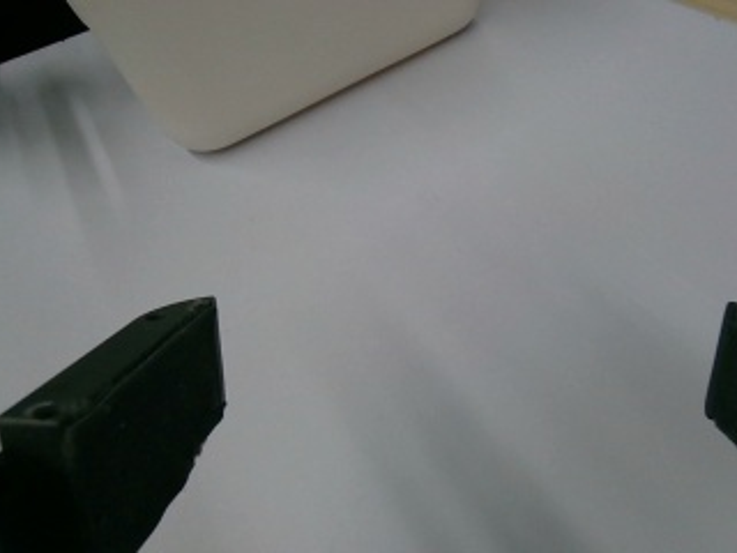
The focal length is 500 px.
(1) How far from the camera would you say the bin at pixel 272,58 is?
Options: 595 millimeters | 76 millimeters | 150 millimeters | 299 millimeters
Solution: 299 millimeters
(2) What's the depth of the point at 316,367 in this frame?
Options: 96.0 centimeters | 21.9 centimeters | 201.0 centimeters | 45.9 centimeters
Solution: 21.9 centimeters
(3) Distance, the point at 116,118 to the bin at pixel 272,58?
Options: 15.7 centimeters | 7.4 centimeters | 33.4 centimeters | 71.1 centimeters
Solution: 15.7 centimeters
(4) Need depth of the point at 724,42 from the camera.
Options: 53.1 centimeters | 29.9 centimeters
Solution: 29.9 centimeters
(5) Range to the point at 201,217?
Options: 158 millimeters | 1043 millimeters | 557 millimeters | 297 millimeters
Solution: 297 millimeters
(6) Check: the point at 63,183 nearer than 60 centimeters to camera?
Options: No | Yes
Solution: Yes
